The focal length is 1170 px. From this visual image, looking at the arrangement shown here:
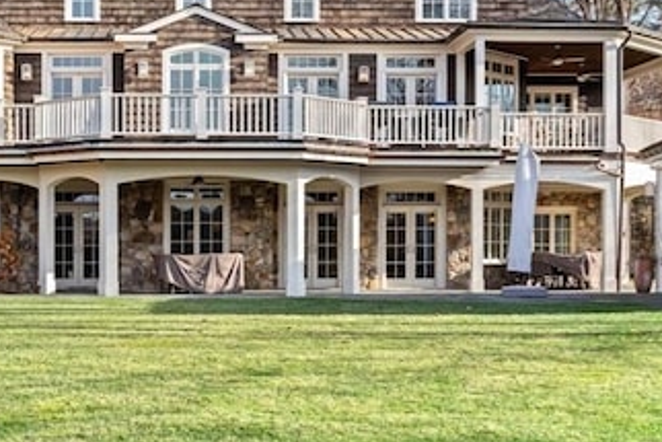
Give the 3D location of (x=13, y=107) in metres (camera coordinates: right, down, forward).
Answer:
(-6.13, -2.18, 22.05)

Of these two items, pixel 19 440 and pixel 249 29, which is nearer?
pixel 19 440

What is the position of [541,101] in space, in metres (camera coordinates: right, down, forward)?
(4.87, -2.79, 27.80)

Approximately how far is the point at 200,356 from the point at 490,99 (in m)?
16.9

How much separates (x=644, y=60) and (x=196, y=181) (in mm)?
11199

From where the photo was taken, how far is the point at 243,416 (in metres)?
7.50

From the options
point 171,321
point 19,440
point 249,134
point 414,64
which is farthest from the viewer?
point 414,64

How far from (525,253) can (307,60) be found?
311 inches

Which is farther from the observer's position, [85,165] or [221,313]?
[85,165]

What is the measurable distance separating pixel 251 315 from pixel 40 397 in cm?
741

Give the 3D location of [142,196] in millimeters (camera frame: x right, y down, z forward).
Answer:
(-3937, -513, 24229)

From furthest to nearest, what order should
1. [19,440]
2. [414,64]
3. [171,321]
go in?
[414,64] > [171,321] > [19,440]

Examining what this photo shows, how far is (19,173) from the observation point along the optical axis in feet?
75.0

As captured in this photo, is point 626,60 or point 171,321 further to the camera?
point 626,60

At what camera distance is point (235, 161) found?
2116 cm

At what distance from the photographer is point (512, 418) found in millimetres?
7591

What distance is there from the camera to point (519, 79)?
88.3ft

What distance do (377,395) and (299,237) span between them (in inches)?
515

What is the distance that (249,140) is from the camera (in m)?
21.0

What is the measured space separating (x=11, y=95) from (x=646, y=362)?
17433mm

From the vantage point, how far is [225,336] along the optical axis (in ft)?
40.9

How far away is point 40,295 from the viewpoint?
69.6 ft

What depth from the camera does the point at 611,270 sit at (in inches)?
1000
